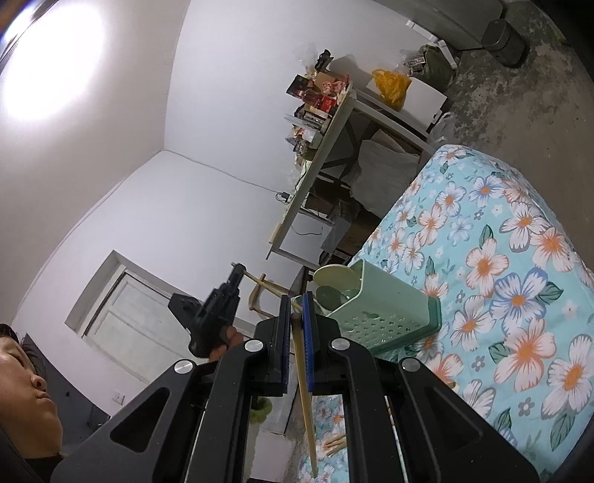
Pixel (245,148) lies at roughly 8 feet from the camera.
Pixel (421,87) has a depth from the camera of 4 feet.
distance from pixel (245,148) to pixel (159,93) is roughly 4 feet
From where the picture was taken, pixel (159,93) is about 6 feet away.
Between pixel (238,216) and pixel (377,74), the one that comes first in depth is pixel (377,74).
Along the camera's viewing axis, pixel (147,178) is 7 feet out.
